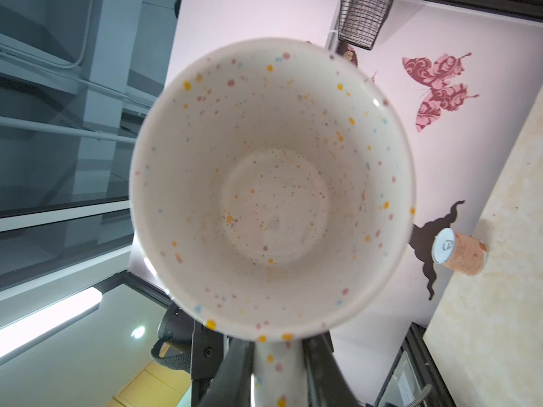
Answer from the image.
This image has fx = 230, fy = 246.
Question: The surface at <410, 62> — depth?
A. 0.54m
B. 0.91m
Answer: A.

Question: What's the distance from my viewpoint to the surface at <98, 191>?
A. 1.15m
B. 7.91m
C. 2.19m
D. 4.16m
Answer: C.

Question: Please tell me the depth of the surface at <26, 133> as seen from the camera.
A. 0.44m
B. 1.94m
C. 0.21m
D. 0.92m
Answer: B.

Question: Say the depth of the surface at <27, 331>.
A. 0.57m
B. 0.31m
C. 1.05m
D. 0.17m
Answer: A.

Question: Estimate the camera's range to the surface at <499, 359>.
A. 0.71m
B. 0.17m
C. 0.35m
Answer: C.

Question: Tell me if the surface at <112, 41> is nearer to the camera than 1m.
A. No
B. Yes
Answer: A.

